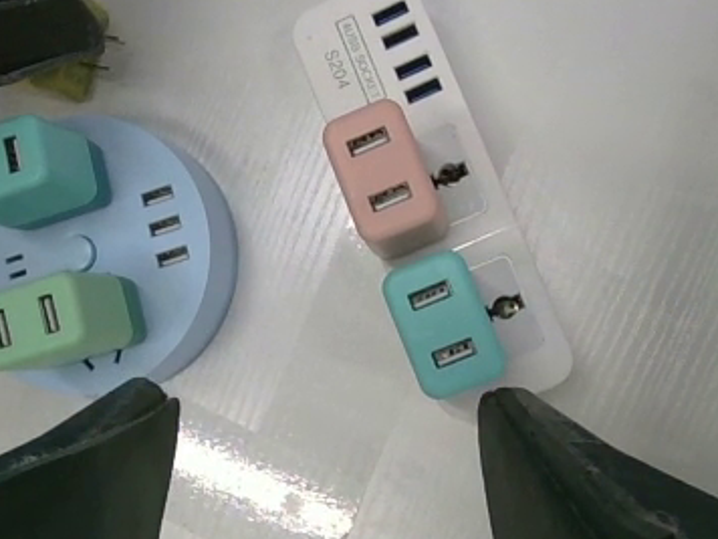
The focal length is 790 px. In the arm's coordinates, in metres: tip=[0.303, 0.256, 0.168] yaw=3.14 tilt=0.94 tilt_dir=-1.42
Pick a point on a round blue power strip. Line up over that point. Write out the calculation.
Round blue power strip: pixel (212, 259)
Spot straight below the gripper: (413, 375)
Offset right in the image ~ -0.071 m
Offset up in the image ~ 0.043 m
Image right, in the arm's axes = (cos(yaw), sin(yaw)) = (cos(3.14), sin(3.14)) = (-1.000, 0.002)
Image up, in the arm's axes = (-sin(yaw), cos(yaw)) = (-0.002, -1.000)
Move = offset right * image right + offset up * image up = -0.071 * (-1.000, 0.002) + 0.043 * (-0.002, -1.000) = (0.071, -0.043) m
Target = tip + move = (0.303, 0.256) + (0.071, -0.043) = (0.374, 0.213) m
Distance to move = sqrt(0.071**2 + (-0.043)**2) = 0.083 m
Lined up before the move (within 0.02 m)? 0.083 >= 0.02, so no
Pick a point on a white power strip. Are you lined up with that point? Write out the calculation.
White power strip: pixel (434, 87)
Spot straight below the gripper: (413, 375)
Offset right in the image ~ 0.010 m
Offset up in the image ~ 0.103 m
Image right, in the arm's axes = (cos(yaw), sin(yaw)) = (cos(3.14), sin(3.14)) = (-1.000, 0.002)
Image up, in the arm's axes = (-sin(yaw), cos(yaw)) = (-0.002, -1.000)
Move = offset right * image right + offset up * image up = 0.010 * (-1.000, 0.002) + 0.103 * (-0.002, -1.000) = (-0.010, -0.103) m
Target = tip + move = (0.303, 0.256) + (-0.010, -0.103) = (0.293, 0.153) m
Distance to move = sqrt((-0.010)**2 + (-0.103)**2) = 0.103 m
Lined up (within 0.02 m)? 0.103 >= 0.02, so no
